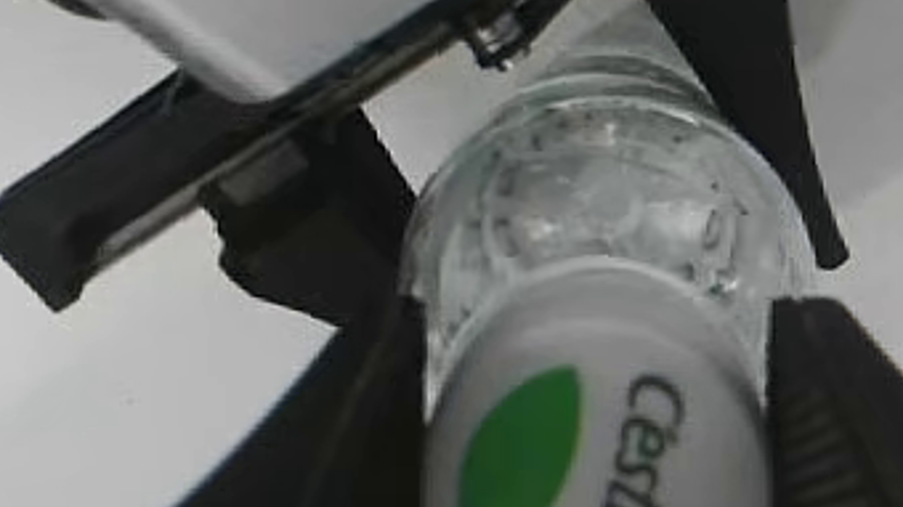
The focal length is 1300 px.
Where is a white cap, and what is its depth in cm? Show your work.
Position in the image: (598, 484)
Endpoints: (428, 463), (768, 463)
Size in pixels = 768 - 428 = 340 px
Physical size ≈ 2.8 cm
Distance from the camera = focal length * physical size / size in pixels = 1300 * 2.8 / 340 = 10.7 cm
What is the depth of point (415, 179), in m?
0.281
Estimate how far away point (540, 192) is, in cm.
16.0
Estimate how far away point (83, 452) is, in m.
0.298
